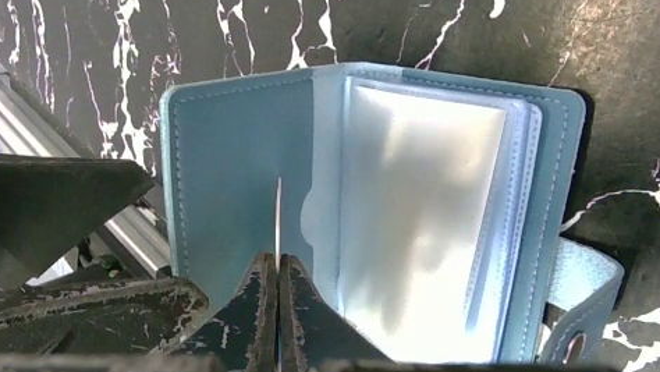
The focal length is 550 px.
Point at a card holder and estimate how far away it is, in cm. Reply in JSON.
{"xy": [316, 128], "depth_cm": 18.0}
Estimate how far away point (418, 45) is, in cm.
17.6
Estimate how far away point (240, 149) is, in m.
0.16
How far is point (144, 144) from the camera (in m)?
0.33
